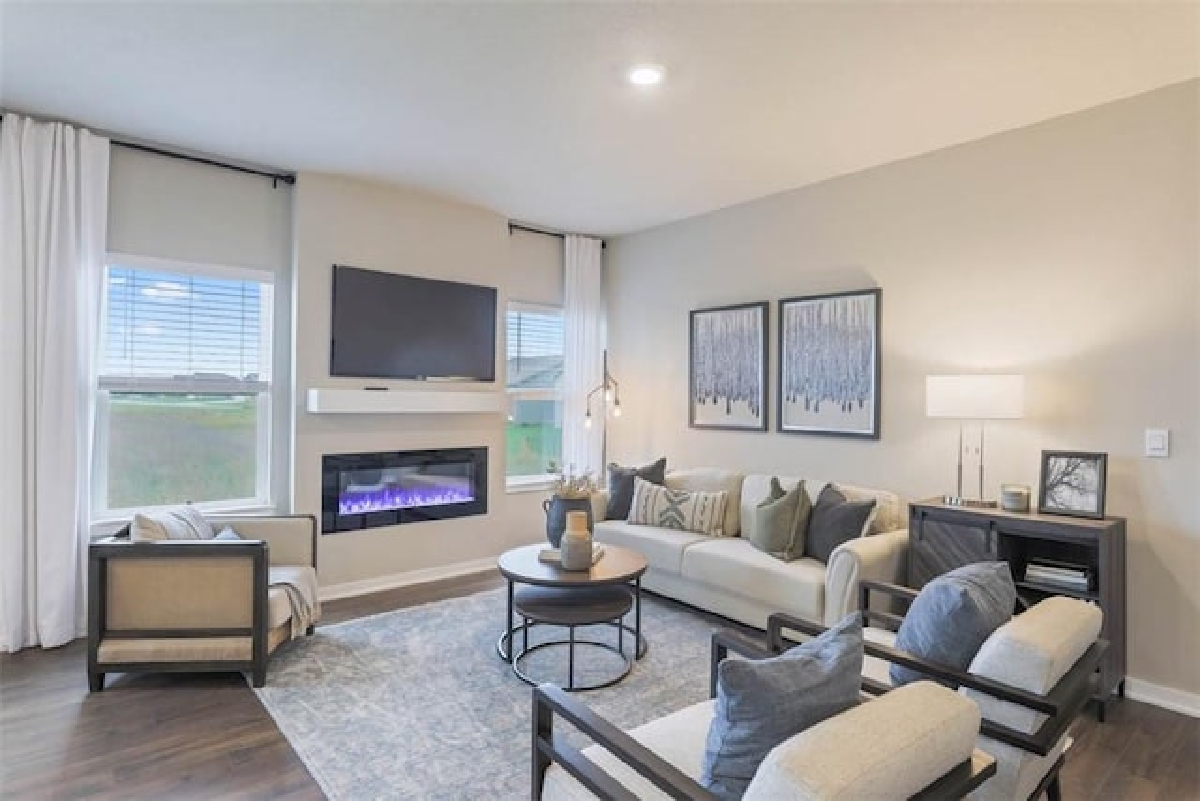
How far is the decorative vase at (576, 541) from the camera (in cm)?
320.9
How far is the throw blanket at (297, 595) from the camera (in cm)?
334.5
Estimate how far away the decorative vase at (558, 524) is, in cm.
365.2
